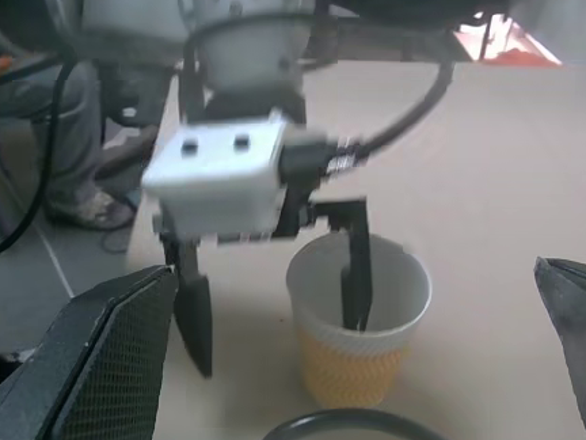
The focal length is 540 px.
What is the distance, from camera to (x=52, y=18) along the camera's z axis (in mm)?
281

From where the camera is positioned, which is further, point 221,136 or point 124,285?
point 221,136

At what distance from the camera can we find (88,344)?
6.9 centimetres

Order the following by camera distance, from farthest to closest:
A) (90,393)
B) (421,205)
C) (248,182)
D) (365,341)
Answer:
(421,205) → (365,341) → (248,182) → (90,393)

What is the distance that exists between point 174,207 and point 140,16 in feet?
0.385

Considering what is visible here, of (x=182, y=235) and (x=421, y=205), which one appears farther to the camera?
(x=421, y=205)

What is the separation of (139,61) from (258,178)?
14.2 centimetres

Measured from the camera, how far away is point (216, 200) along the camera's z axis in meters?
0.196

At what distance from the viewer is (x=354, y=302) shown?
0.272 metres

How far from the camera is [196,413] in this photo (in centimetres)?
29.5

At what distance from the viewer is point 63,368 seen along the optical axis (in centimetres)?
6.6

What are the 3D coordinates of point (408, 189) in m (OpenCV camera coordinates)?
(0.105, -0.027, 0.481)

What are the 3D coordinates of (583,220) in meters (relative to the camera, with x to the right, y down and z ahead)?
(0.256, 0.001, 0.460)

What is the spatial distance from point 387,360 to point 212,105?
152mm

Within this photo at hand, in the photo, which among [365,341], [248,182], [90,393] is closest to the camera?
[90,393]

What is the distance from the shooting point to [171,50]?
0.271 meters

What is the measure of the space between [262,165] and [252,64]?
76 mm

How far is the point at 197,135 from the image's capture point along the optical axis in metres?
0.226

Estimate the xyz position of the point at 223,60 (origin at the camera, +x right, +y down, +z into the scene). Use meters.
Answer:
(-0.032, -0.074, 0.250)

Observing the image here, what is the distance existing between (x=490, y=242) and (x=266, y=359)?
0.216m

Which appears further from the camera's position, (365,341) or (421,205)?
(421,205)

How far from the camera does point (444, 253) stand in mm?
414

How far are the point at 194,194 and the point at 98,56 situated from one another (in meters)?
0.147
